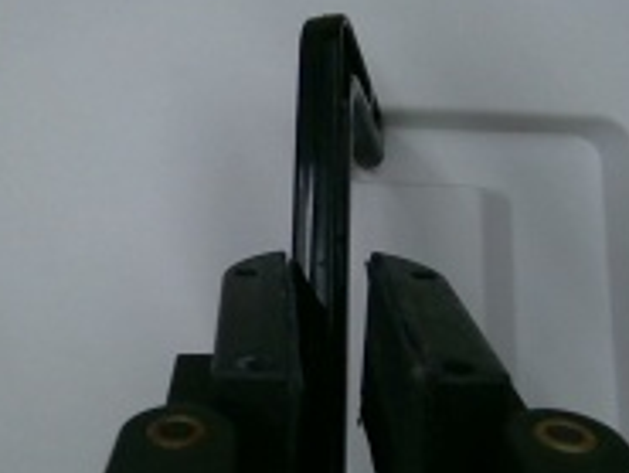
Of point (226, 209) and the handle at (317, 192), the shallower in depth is the handle at (317, 192).
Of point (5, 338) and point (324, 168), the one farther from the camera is point (5, 338).
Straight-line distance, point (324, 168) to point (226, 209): 2.3 inches.
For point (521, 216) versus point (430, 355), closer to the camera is point (430, 355).
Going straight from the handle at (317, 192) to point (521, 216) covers 3.0 inches.
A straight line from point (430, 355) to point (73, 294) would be 3.6 inches long.
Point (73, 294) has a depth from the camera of 5.6 inches.
